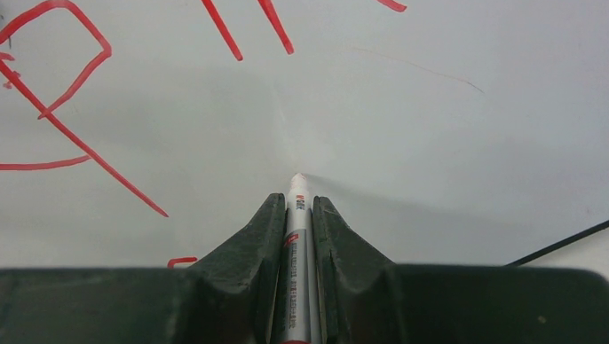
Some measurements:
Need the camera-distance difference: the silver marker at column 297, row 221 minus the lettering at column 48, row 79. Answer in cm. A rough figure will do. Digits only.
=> -3
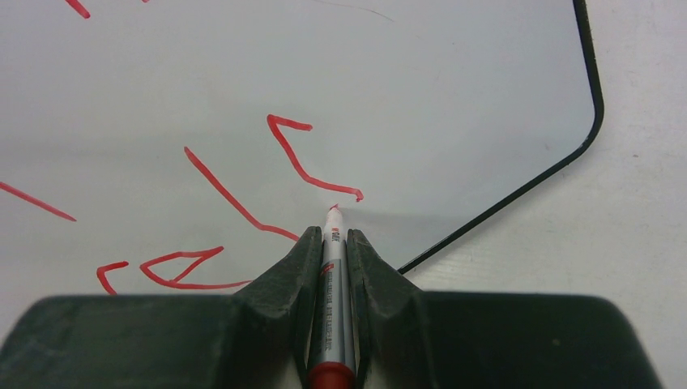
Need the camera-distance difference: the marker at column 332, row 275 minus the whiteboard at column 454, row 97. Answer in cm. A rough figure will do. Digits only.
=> -7
